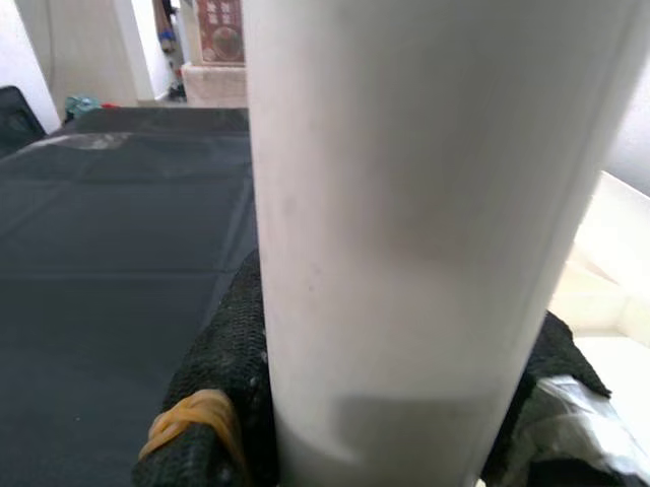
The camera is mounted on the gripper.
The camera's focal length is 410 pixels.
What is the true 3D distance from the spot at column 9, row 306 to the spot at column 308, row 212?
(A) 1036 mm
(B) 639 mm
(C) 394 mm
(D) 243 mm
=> C
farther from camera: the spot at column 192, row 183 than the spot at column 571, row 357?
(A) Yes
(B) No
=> A
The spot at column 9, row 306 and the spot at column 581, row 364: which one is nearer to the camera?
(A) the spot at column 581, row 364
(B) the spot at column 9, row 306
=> A
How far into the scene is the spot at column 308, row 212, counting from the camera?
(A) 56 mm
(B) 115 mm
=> A
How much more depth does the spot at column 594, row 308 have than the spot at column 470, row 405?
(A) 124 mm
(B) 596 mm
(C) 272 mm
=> C
